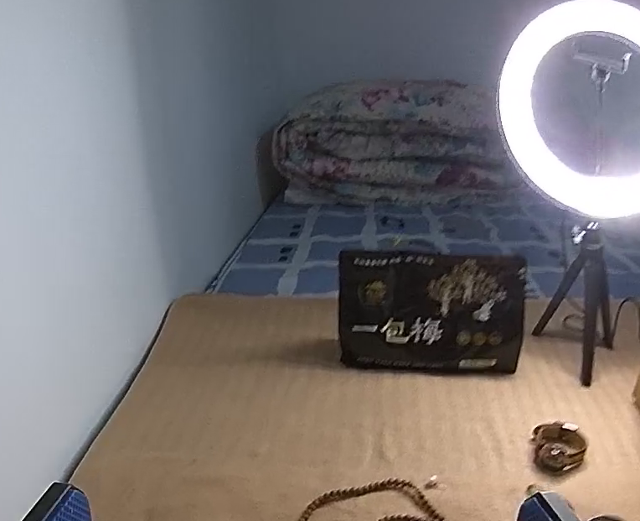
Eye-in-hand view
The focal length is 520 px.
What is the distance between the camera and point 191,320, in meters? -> roughly 0.774 meters
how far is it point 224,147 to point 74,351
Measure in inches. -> roughly 25.5 inches
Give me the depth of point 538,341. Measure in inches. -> roughly 27.5 inches
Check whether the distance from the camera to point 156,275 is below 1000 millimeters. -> yes
